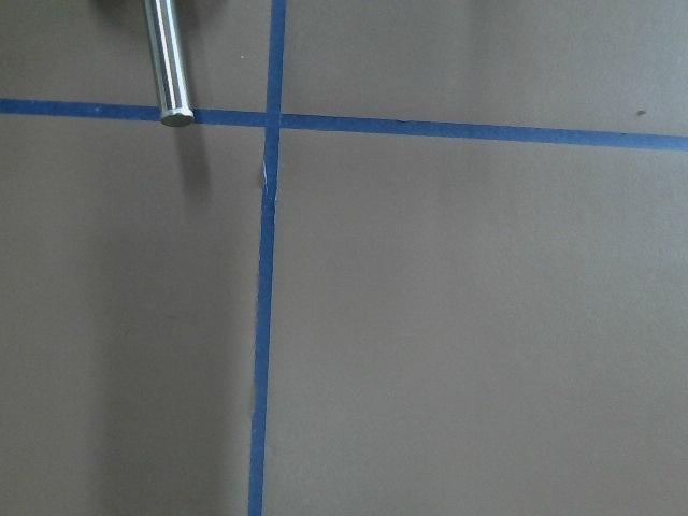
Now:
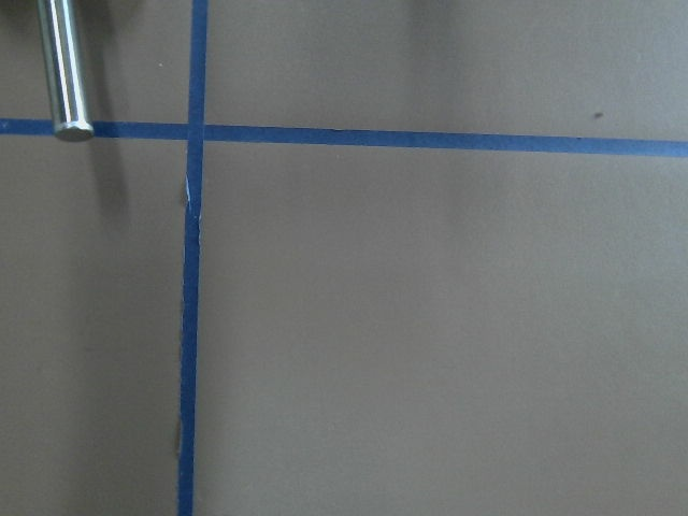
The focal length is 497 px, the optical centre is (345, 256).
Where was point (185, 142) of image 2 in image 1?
[263, 129]
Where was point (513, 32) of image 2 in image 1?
[565, 34]
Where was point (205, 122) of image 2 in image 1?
[282, 111]
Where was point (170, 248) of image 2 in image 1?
[248, 226]
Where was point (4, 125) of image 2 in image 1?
[97, 109]
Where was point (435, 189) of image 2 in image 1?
[490, 178]
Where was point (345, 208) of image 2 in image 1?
[408, 193]
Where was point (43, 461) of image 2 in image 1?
[129, 418]
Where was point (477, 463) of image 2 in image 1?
[522, 428]
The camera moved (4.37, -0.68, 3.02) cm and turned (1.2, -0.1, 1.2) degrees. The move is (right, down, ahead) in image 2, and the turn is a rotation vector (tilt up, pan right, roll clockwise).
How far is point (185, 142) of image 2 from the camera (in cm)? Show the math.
In image 1: (263, 129)
Lens distortion: small
Corrected for the turn = (263, 129) rotated by (-1.2, 0.1, -1.2) degrees = (262, 142)
Disparity in x = 262 - 185 = 77 px
Pixels from centre = 262 - 345 = -83 px
Depth = (focal length × move right - pixels from centre × move ahead) / disparity = (497 × 4.37 - (-83) × 3.02) / 77 = (2171.89 - (-250.66)) / 77 = 2422.55 / 77 = 31.5 cm
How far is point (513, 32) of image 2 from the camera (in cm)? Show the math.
In image 1: (565, 34)
Lens distortion: small
Corrected for the turn = (565, 34) rotated by (-1.2, 0.1, -1.2) degrees = (559, 42)
Disparity in x = 559 - 513 = 46 px
Pixels from centre = 559 - 345 = 214 px
Depth = (focal length × move right - pixels from centre × move ahead) / disparity = (497 × 4.37 - 214 × 3.02) / 46 = (2171.89 - 646.28) / 46 = 1525.61 / 46 = 33.2 cm
